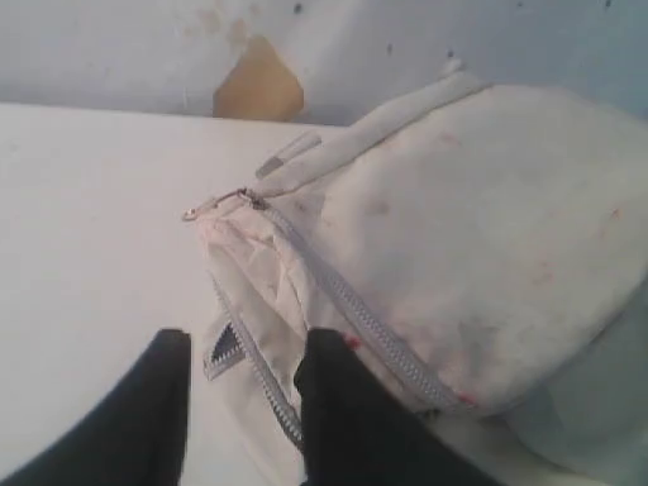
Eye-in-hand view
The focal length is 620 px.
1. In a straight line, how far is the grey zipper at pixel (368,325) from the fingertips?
270 millimeters
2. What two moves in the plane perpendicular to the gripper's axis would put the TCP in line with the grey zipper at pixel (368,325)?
right by 75 millimeters and down by 130 millimeters
